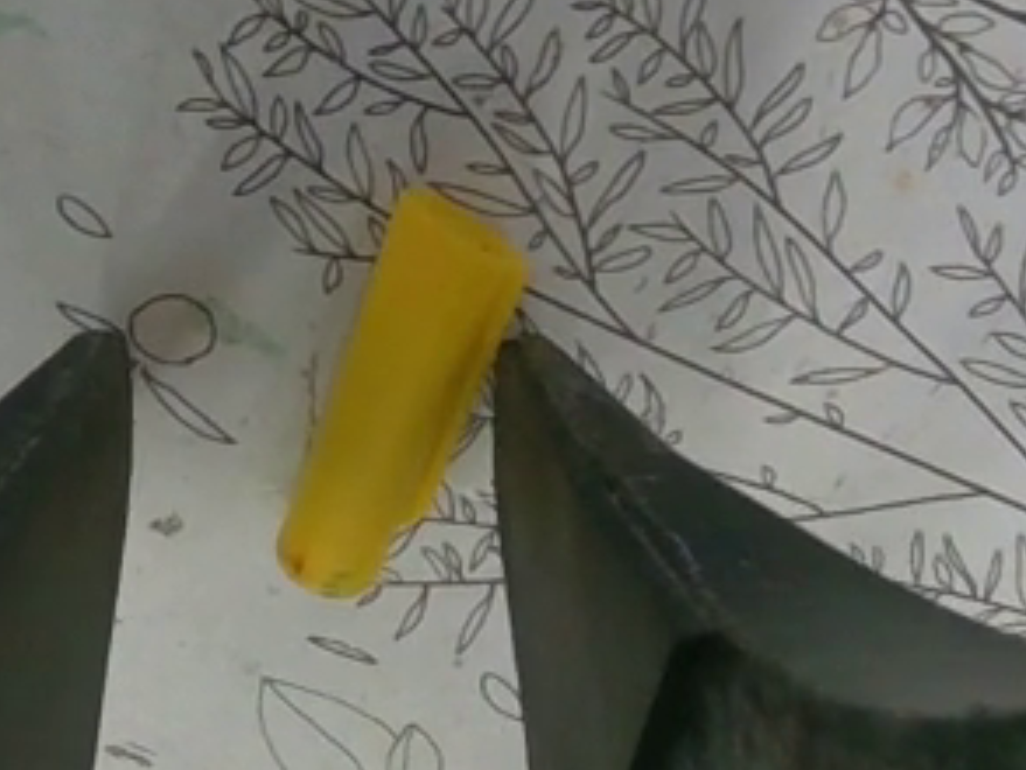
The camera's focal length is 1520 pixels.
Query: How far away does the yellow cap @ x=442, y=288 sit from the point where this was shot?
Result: It's roughly 0.145 meters from the lens.
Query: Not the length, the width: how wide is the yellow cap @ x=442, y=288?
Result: 0.013 meters or so.
